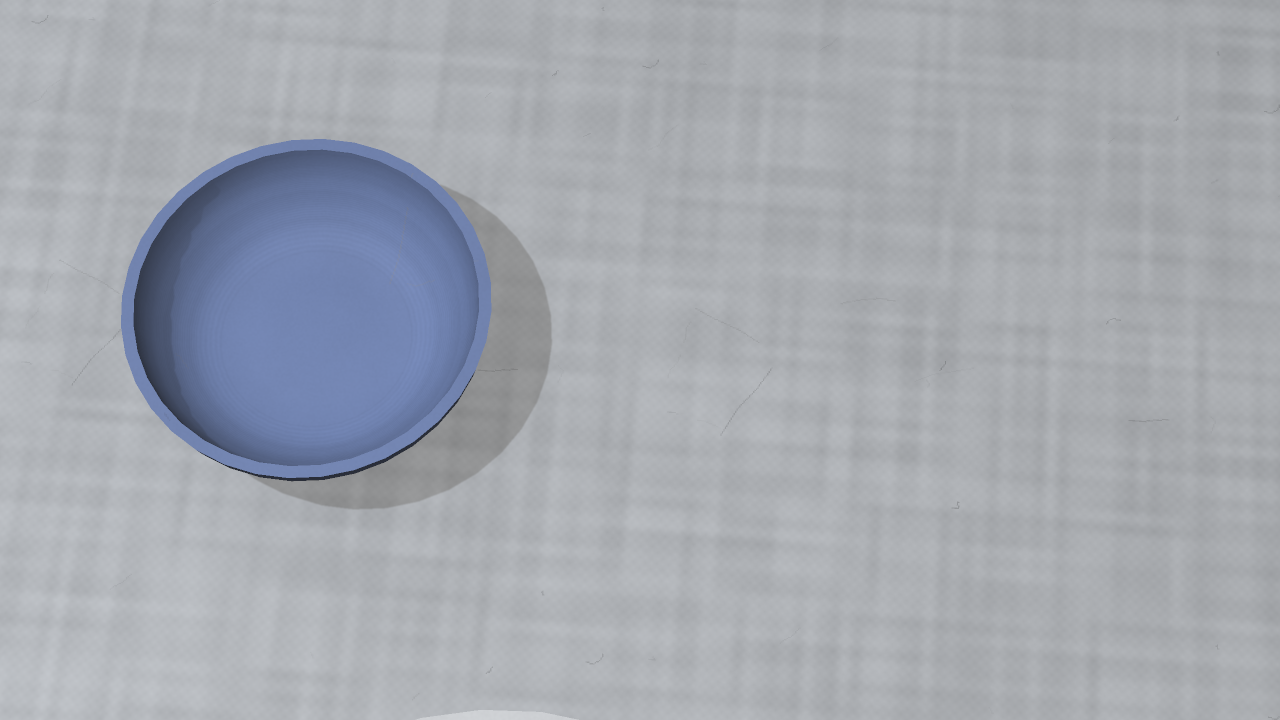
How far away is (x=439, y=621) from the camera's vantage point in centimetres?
63.5

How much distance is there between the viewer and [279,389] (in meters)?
0.654

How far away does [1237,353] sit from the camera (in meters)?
0.661

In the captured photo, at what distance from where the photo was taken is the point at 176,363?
650 millimetres

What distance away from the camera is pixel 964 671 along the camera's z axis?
63.0 centimetres

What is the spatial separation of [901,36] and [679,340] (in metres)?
0.105

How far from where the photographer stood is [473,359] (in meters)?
0.634

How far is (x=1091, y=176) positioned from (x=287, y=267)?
0.206 m

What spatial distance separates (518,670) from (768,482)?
0.252 feet

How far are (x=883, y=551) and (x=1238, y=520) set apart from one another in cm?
8.7

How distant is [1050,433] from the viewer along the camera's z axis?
0.653 metres

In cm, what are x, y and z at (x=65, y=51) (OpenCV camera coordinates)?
(-15.1, -8.1, 69.5)

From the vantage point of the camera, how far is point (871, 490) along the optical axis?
0.647 meters

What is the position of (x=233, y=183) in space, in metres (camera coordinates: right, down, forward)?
(-0.101, -0.044, 0.658)

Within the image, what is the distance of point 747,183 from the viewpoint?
0.679m

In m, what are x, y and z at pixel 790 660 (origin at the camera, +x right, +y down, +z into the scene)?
(0.036, 0.072, 0.631)

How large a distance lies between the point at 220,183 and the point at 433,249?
0.180 ft

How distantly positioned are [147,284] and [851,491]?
17.9cm
